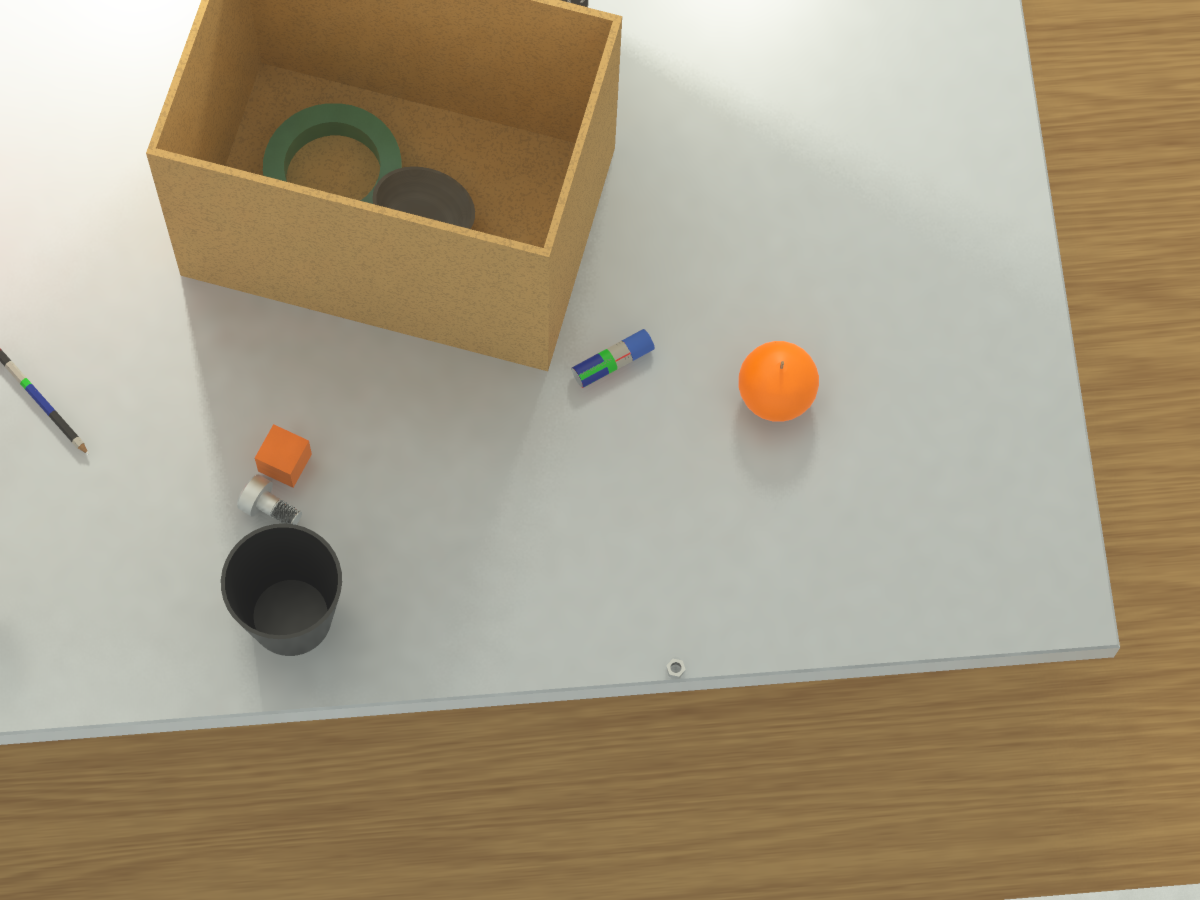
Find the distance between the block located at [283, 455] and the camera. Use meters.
2.25 meters
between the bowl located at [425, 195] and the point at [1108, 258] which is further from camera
The point at [1108, 258]
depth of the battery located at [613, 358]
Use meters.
2.30 meters
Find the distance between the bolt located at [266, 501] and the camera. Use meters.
2.25 meters
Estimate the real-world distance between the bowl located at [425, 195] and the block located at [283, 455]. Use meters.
0.25 meters
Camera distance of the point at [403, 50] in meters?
2.31 meters
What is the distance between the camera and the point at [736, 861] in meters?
2.82 meters
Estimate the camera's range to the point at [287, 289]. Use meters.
2.30 meters
